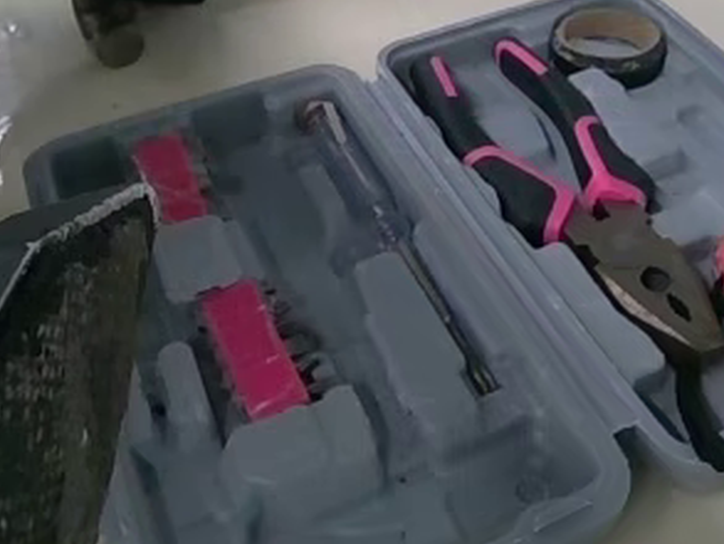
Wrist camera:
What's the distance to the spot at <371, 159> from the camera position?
32.7 cm

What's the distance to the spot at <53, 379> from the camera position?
7.6 cm

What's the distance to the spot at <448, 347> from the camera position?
26.9 cm

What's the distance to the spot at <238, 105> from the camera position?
34.2 cm

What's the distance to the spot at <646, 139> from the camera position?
31.8 cm

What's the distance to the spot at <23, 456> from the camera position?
7.1 cm

